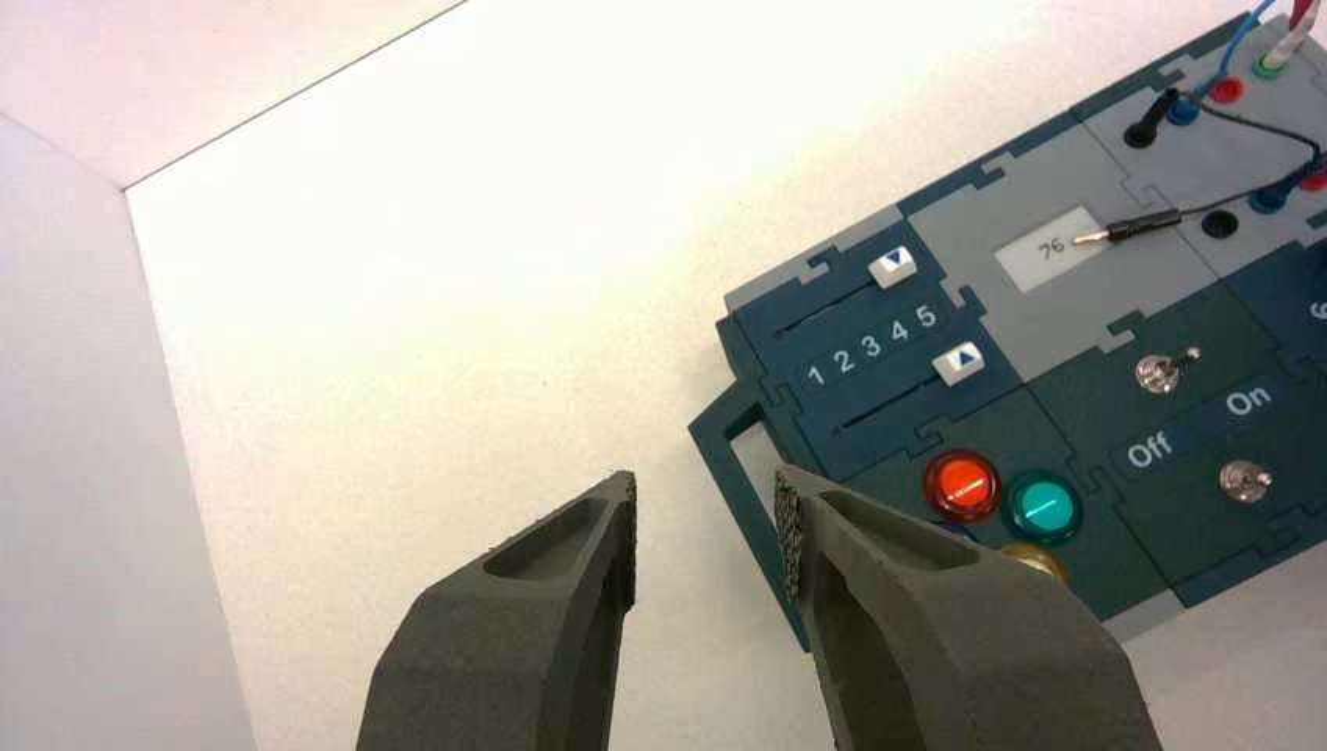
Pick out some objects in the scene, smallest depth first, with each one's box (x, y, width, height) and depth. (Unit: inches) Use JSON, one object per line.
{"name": "black probe cable", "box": [1073, 102, 254, 144], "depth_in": 12.3}
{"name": "blue cable", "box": [1167, 0, 108, 125], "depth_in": 12.7}

